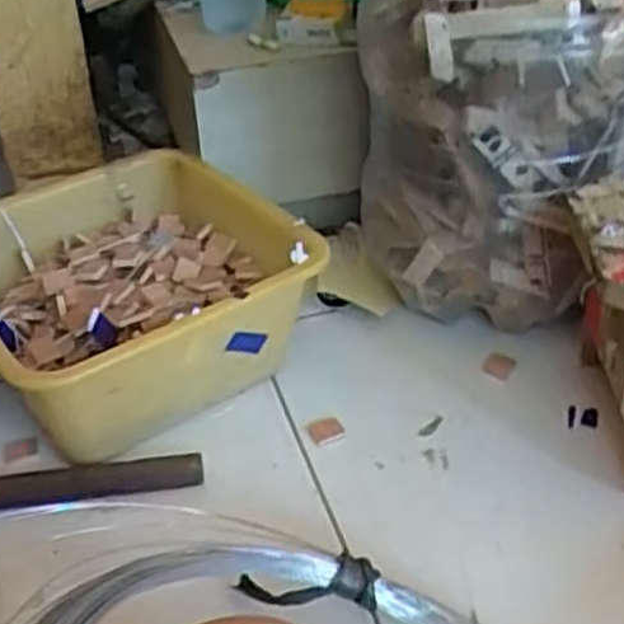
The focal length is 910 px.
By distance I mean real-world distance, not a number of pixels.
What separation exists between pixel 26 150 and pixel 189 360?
510 mm

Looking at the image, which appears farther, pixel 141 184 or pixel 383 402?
pixel 141 184

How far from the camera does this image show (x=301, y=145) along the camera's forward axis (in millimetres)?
922

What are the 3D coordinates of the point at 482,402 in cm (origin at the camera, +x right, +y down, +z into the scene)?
(13.8, 7.3, 75.1)

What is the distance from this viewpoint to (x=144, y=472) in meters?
0.677

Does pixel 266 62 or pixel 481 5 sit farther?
pixel 266 62

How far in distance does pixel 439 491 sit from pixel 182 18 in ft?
1.885

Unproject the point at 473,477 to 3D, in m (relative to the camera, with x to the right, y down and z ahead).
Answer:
(0.119, 0.121, 0.683)

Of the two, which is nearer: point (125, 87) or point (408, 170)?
point (408, 170)

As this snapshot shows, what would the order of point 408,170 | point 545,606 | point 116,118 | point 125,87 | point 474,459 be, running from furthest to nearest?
point 125,87 > point 116,118 > point 408,170 > point 474,459 > point 545,606

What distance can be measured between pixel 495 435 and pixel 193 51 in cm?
45.0

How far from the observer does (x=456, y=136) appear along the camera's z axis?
2.301 ft

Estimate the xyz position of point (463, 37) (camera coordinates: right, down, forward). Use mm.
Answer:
(113, -205, 675)

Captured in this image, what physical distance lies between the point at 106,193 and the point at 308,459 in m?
0.324

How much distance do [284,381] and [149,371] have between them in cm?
16.1

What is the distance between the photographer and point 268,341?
2.430ft

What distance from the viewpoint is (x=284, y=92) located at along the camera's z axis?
2.893 feet

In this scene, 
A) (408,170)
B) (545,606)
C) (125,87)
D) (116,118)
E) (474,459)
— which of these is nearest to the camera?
(545,606)

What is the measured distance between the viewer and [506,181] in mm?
731

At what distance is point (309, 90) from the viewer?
0.891 meters

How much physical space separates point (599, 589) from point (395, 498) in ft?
0.484

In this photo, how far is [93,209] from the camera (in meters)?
0.845

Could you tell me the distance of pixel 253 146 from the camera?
2.969 feet
